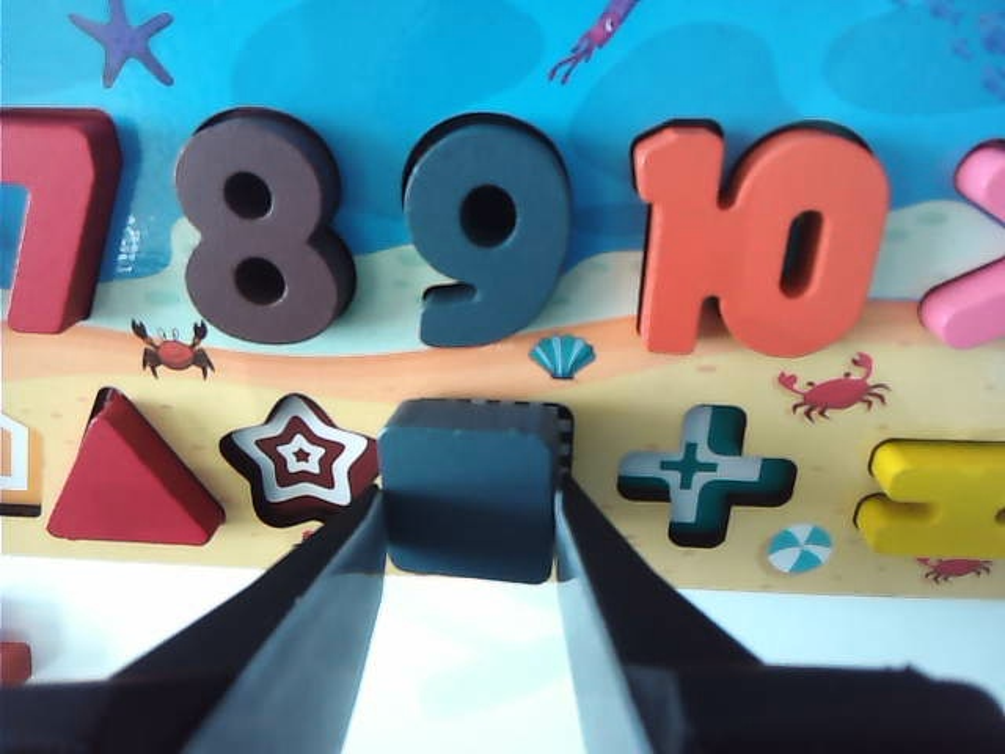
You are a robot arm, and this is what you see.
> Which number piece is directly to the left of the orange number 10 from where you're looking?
The dark teal number 9 is next to it on the left.
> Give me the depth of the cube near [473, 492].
It's about 12.0 cm away.
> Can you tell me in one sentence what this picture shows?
My gripper is holding a dark teal square block over a colourful, beach-themed number and shape puzzle board.
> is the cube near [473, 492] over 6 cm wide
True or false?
False.
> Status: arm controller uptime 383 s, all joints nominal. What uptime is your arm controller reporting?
383 s
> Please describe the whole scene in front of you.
I see a puzzle board with a sea and beach design, with number pieces such as 8, 9 and 10 in the upper row and shapes and symbols in the lower row. The star and plus slots are empty, while a red triangle and a yellow piece are in the lower row. My gripper is holding a dark teal square block at the near edge of the board, above a white surface.
